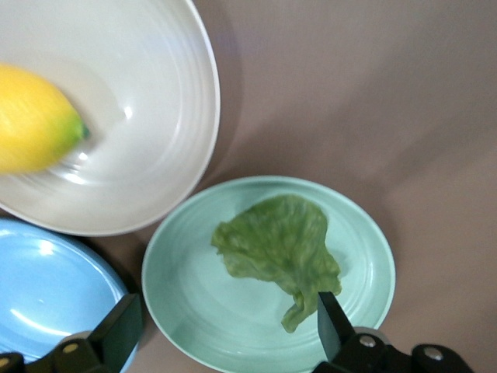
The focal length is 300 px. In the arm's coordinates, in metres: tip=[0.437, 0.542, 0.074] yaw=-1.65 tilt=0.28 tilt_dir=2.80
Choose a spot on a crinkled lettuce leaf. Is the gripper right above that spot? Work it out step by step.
Crinkled lettuce leaf: at (273, 241)
Where the gripper would land: (241, 236)
Error right in the image: about 0.023 m
Error up in the image: about -0.002 m
Image right, in the arm's axes = (cos(yaw), sin(yaw)) = (cos(-1.65), sin(-1.65)) = (-0.079, -0.997)
Image up, in the arm's axes = (-sin(yaw), cos(yaw)) = (0.997, -0.079)
Move = error right * image right + error up * image up = 0.023 * (-0.079, -0.997) + (-0.002) * (0.997, -0.079) = (-0.004, -0.023) m
New position = tip + move = (0.437, 0.542) + (-0.004, -0.023) = (0.433, 0.519) m
Length of the move = sqrt((-0.004)^2 + (-0.023)^2) = 0.023 m
Lined up (within 0.02 m)? 0.023 >= 0.02, so no
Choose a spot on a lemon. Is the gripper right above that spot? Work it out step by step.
Lemon: at (42, 127)
Where the gripper would land: (241, 236)
Error right in the image: about -0.109 m
Error up in the image: about 0.086 m
Image right, in the arm's axes = (cos(yaw), sin(yaw)) = (cos(-1.65), sin(-1.65)) = (-0.079, -0.997)
Image up, in the arm's axes = (-sin(yaw), cos(yaw)) = (0.997, -0.079)
Move = error right * image right + error up * image up = -0.109 * (-0.079, -0.997) + 0.086 * (0.997, -0.079) = (0.094, 0.102) m
New position = tip + move = (0.437, 0.542) + (0.094, 0.102) = (0.531, 0.644) m
Length of the move = sqrt(0.094^2 + 0.102^2) = 0.139 m
Lined up (within 0.02 m)? 0.139 >= 0.02, so no
